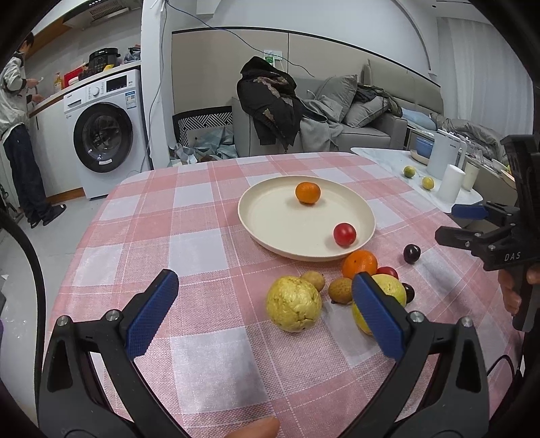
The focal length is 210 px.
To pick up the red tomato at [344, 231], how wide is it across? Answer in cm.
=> approximately 2.8 cm
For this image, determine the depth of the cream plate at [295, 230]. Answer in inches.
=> approximately 10.9 in
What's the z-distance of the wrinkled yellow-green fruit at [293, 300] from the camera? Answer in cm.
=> approximately 14.5 cm
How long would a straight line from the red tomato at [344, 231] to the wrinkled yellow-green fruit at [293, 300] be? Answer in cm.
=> approximately 12.8 cm
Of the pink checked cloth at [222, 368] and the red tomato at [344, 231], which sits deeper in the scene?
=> the red tomato
